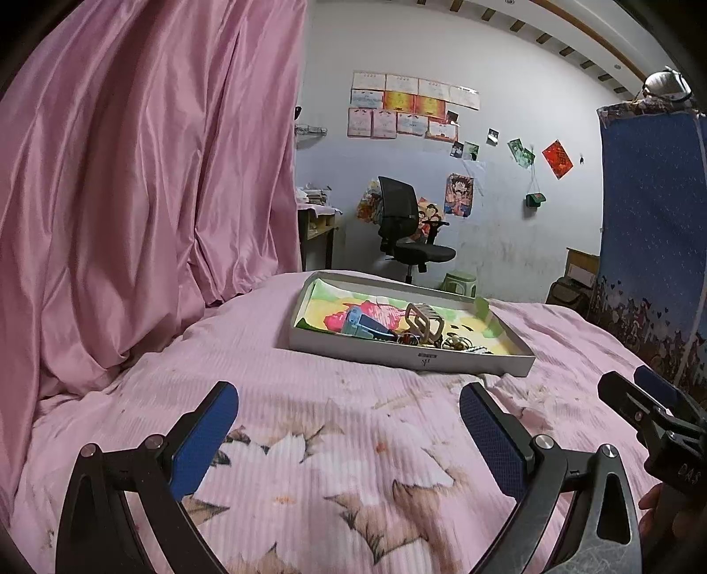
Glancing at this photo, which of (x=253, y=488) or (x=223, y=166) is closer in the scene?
(x=253, y=488)

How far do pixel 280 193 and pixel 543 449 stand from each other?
3.847 ft

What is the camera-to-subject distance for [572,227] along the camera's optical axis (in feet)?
6.503

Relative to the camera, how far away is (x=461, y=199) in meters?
2.066

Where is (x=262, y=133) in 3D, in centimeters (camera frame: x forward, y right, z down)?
(100.8, -39.9, -79.5)

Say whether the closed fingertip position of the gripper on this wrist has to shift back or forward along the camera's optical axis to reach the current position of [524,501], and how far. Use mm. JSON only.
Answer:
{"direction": "back", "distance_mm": 89}

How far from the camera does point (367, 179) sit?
6.837ft

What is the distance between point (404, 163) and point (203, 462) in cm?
236.9

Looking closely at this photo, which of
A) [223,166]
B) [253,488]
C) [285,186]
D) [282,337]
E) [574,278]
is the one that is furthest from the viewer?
[574,278]

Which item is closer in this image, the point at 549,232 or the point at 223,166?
the point at 223,166

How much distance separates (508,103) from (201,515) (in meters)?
3.025

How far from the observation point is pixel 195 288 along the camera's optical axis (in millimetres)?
536

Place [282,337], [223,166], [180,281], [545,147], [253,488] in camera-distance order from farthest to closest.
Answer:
[545,147], [223,166], [180,281], [282,337], [253,488]

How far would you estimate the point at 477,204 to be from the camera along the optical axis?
2.065m

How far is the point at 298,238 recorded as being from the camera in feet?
3.548

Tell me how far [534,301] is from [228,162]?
2761mm

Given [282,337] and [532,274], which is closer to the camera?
[282,337]

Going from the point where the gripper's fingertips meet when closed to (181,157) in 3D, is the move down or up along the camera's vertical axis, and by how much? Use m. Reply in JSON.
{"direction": "up", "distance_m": 0.391}

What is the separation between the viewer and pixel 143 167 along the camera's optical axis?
31.9cm

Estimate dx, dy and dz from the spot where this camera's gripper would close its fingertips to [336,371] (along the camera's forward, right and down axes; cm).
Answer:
(15.0, -1.3, 3.3)

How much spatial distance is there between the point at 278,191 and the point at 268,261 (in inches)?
12.04

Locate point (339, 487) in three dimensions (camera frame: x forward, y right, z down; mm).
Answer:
(136, -6, 108)

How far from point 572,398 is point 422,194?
2145 mm

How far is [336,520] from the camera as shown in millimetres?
115

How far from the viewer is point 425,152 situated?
1.965m

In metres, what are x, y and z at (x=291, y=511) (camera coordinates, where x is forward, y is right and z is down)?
(0.117, -0.032, 0.113)

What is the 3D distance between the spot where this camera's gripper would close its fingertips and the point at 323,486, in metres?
0.074
